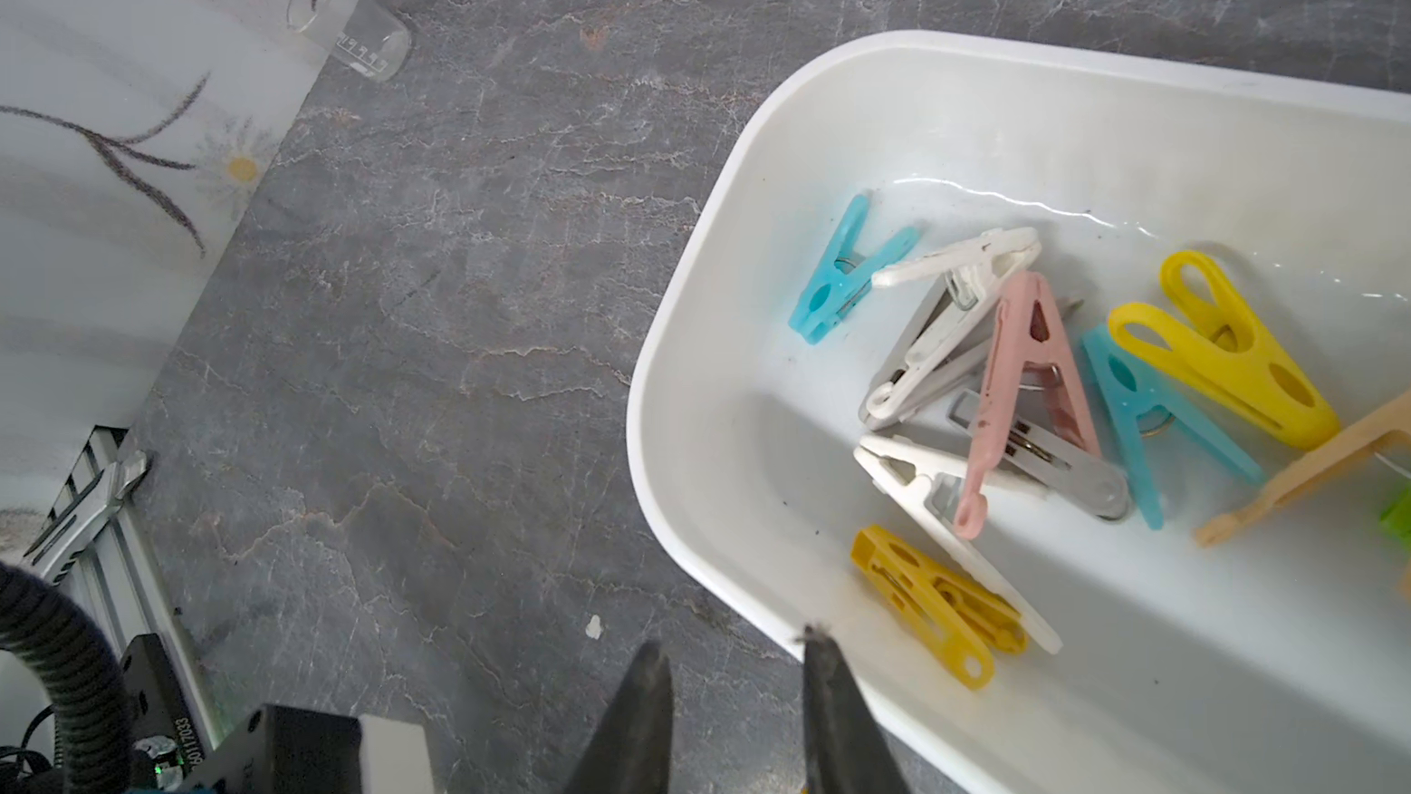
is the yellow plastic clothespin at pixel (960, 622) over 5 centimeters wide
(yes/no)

no

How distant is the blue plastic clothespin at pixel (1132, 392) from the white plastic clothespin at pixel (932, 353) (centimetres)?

5.6 centimeters

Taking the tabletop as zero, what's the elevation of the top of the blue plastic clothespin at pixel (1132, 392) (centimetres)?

1.8 centimeters

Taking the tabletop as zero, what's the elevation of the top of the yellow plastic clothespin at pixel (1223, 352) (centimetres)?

3.0 centimeters

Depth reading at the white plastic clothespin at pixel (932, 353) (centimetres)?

19.8 centimeters

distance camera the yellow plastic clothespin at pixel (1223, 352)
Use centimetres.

16.4 centimeters

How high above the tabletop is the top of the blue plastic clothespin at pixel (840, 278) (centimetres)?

1.6 centimeters

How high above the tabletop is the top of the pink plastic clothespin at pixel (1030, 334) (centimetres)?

3.6 centimeters

